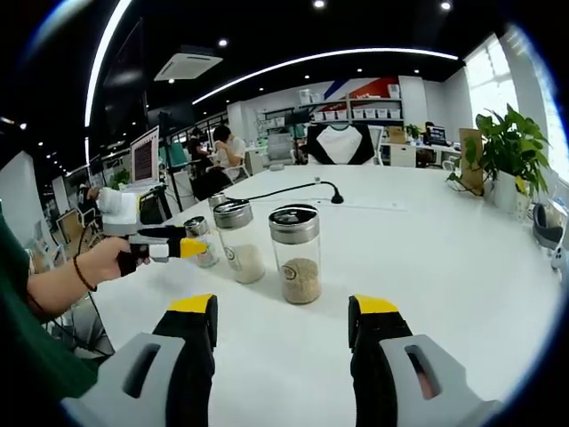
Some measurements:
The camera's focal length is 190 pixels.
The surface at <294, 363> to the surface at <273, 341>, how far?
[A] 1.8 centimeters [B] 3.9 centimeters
[B]
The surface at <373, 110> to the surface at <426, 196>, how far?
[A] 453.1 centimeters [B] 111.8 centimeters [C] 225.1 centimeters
[A]
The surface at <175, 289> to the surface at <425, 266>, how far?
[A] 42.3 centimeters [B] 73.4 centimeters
[A]
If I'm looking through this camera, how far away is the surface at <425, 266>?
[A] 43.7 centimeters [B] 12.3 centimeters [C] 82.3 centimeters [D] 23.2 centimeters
[D]
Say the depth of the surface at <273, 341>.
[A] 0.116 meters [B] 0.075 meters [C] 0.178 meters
[C]
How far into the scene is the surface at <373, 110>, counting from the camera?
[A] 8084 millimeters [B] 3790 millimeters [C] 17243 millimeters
[B]
